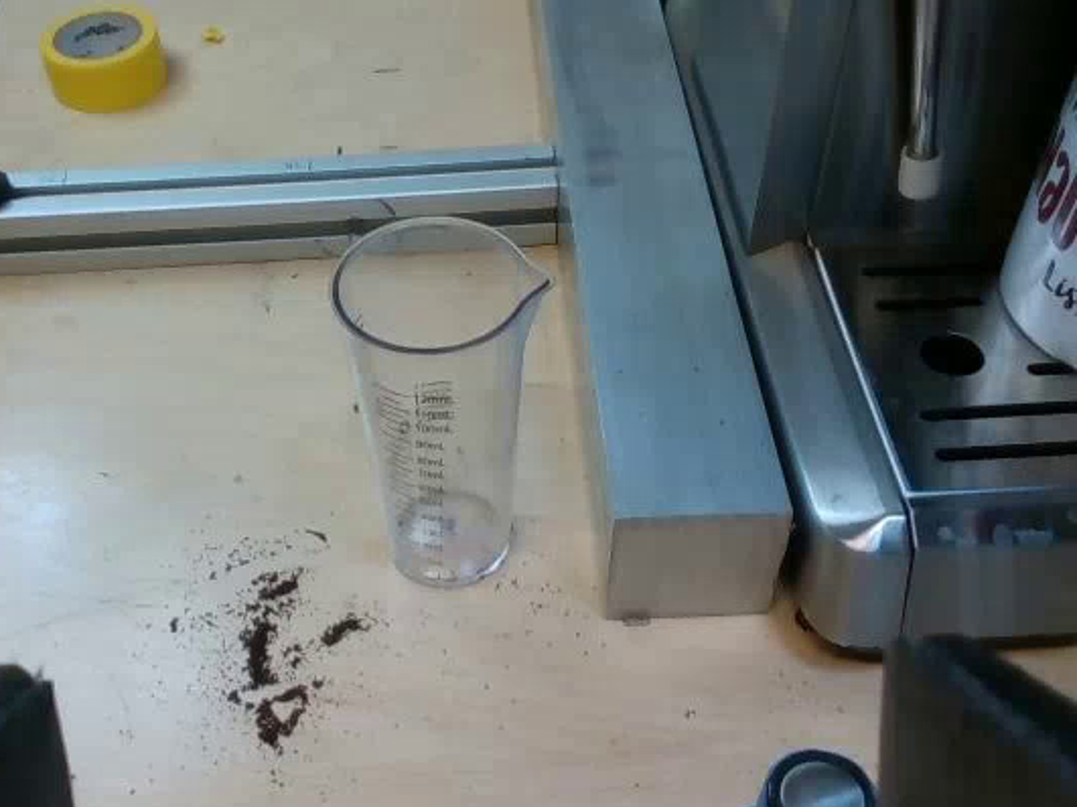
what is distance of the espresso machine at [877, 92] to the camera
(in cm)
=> 37.5 cm
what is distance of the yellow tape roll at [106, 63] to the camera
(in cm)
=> 56.3 cm
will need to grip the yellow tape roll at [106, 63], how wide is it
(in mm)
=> 51 mm
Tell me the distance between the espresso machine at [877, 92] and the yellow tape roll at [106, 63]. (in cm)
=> 34.8 cm
